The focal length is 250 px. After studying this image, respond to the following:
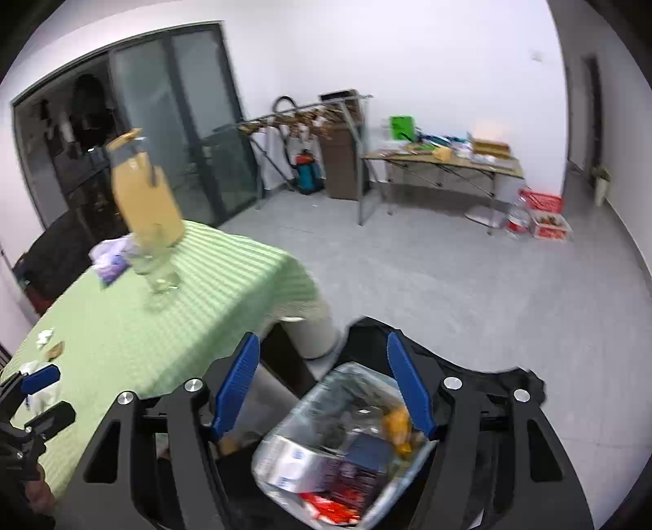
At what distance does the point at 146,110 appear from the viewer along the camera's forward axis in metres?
1.471

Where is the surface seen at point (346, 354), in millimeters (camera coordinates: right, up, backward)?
(52, -196, -565)

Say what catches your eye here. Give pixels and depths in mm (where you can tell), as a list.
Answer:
- tall yellow jug (147, 204): 461 mm
- yellow wrapper (397, 424): 321 mm
- small brown scrap (55, 349)
- dark box (367, 453): 258 mm
- clear plastic bag (313, 411)

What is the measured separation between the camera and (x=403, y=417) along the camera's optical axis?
12.84 inches

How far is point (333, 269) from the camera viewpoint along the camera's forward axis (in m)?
1.550

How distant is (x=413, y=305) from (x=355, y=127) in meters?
1.362

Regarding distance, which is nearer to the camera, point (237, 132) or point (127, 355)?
point (127, 355)

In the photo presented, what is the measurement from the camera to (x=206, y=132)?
205.0 centimetres

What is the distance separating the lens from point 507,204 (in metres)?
1.590

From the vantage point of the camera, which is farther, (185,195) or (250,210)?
(250,210)

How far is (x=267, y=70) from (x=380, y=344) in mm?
3034

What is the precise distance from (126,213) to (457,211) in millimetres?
2055

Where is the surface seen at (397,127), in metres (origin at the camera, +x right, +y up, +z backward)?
(0.610, 1.192, -1.779)

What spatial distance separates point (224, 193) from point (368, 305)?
80.60 inches

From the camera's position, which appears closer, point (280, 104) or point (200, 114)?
point (200, 114)

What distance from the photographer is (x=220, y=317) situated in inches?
12.36

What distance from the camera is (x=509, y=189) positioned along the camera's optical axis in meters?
1.526

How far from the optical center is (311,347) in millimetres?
999
